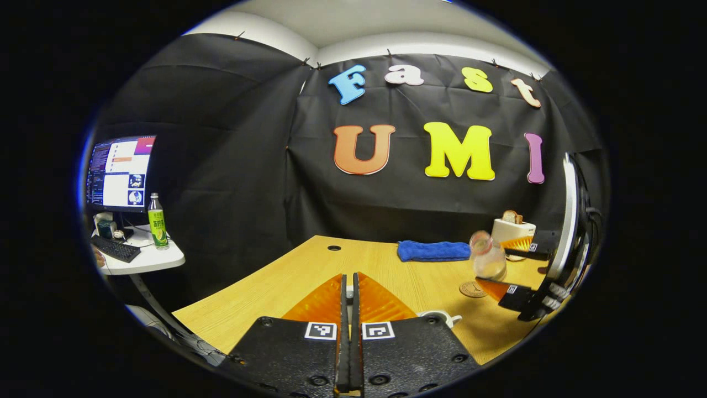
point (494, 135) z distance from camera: 570mm
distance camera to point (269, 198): 786mm
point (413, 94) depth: 718mm
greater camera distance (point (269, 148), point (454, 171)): point (269, 148)
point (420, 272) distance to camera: 435mm
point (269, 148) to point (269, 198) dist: 287mm
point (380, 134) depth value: 784mm
